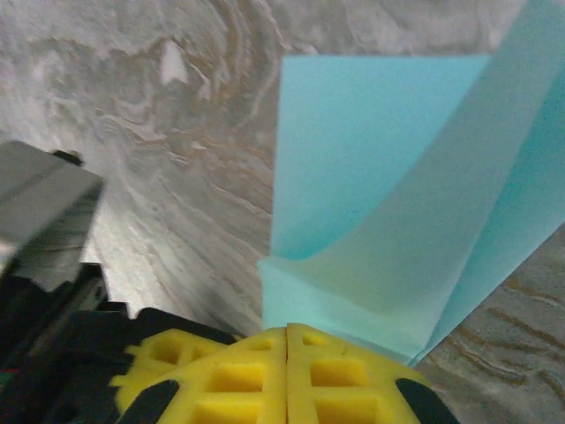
closest to cam between the paper at (x=371, y=177) and the spot at pixel (x=115, y=216)? Tell me briefly. That would be the paper at (x=371, y=177).
Tell me the distance between the camera and the spot at pixel (x=81, y=223). Tell me briefly. Its depth is about 90 mm.
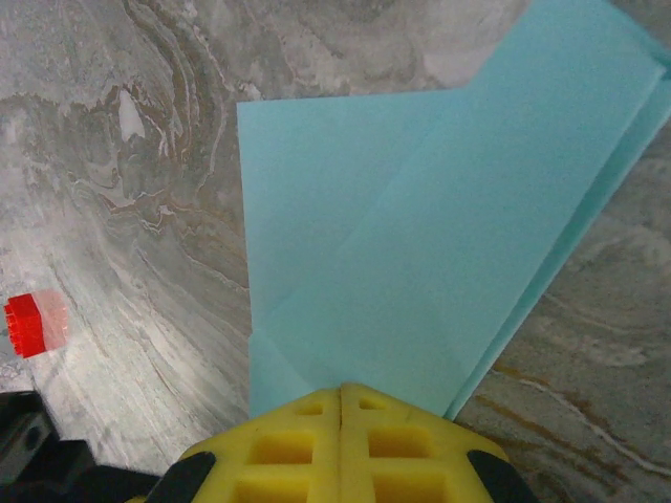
closest to cam between the spot at pixel (x=249, y=398) and the spot at pixel (x=377, y=451)? Tell me briefly. That would be the spot at pixel (x=377, y=451).
Tell me the distance between the camera and the spot at pixel (x=528, y=428). Tell me briefly. Its depth is about 65 mm.
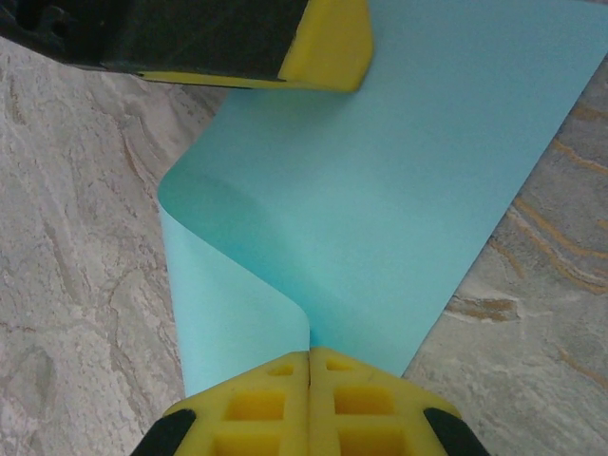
Tell me the distance between the camera and the paper at (x=399, y=181). Tell me briefly. Its depth is about 107 mm.
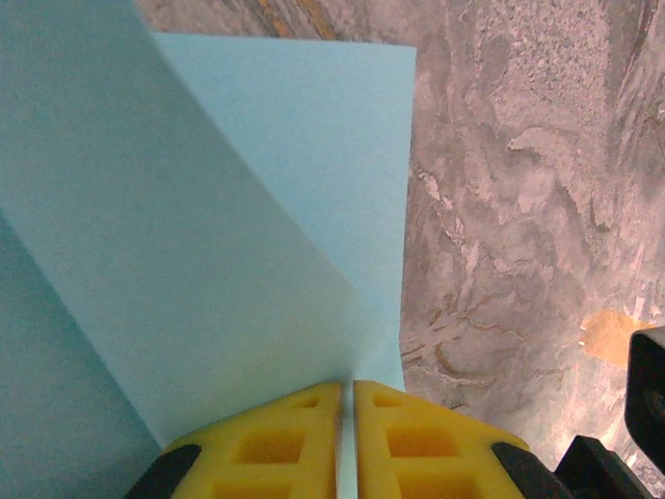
Tell me the distance between the camera and the sheet at (x=209, y=239). Tell me briefly. Its depth is about 61 mm.
